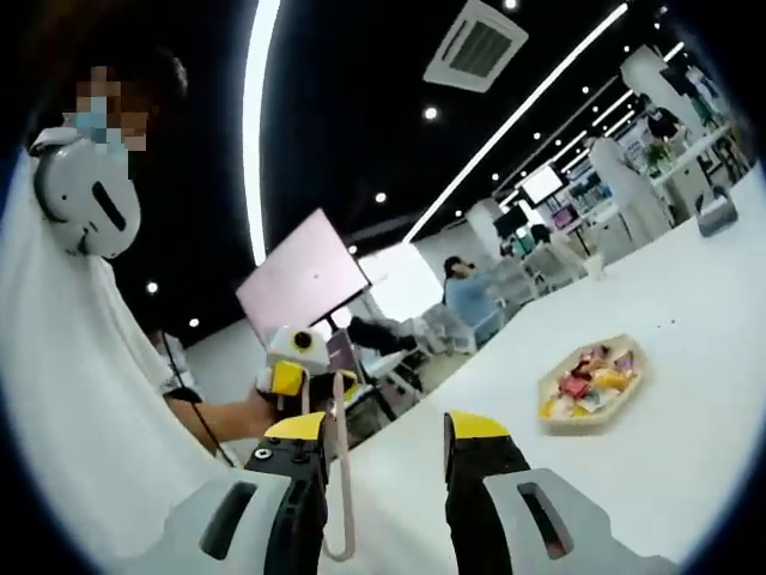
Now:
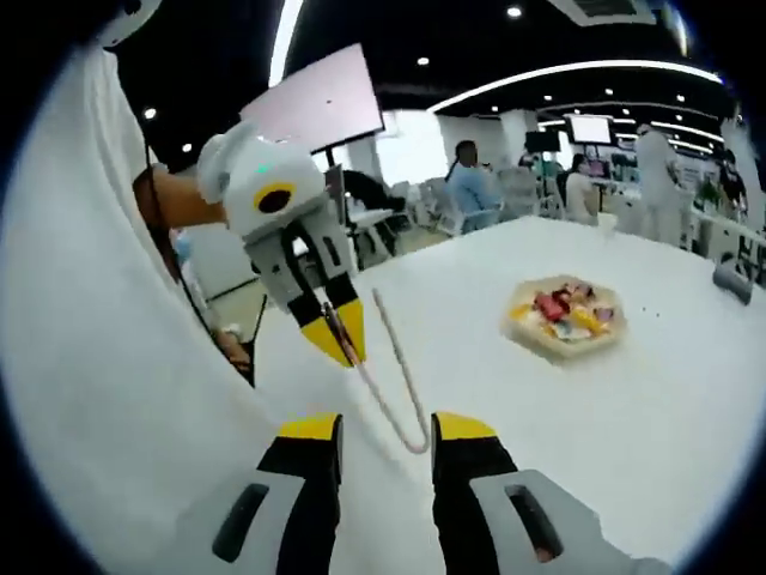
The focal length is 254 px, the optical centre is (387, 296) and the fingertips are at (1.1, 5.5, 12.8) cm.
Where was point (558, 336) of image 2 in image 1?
[588, 410]
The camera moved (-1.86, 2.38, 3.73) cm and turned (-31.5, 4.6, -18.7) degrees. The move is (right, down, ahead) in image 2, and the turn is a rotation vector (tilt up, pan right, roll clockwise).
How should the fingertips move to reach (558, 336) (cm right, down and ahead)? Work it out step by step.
Same point in image 1: (588, 410)
Lens distortion: too large to triangulate
Depth ≈ 28.4 cm
Right of the camera ≈ 23.1 cm
Down from the camera ≈ 5.3 cm
Offset = (right, down, depth) - fingertips = (23.1, 5.3, 28.4) - (1.1, 5.5, 12.8) = (22.0, -0.2, 15.6) cm
Between the fingers? no
